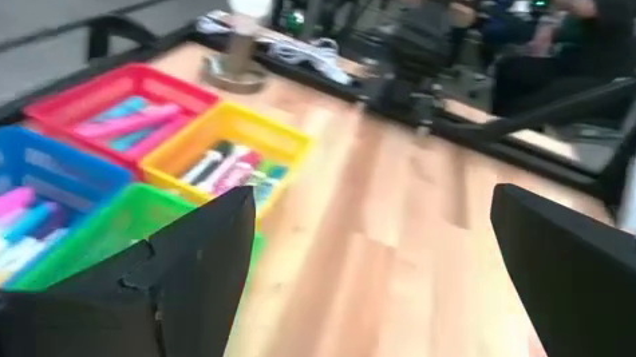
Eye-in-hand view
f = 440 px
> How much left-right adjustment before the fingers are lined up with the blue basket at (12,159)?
About 28.0 cm to the left.
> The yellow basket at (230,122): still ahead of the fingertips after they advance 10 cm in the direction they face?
yes
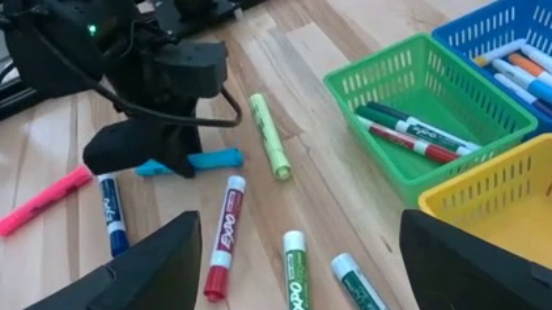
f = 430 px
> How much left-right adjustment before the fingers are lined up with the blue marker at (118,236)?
About 14.8 cm to the left.
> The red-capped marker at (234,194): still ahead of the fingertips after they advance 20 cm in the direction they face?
yes
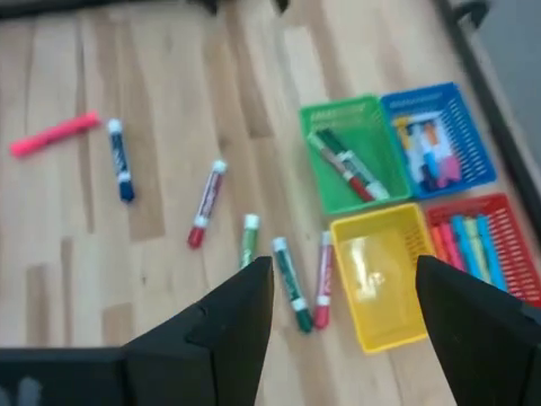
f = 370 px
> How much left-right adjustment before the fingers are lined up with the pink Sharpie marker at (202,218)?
About 14.9 cm to the left.
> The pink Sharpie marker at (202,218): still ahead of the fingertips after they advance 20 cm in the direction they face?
yes
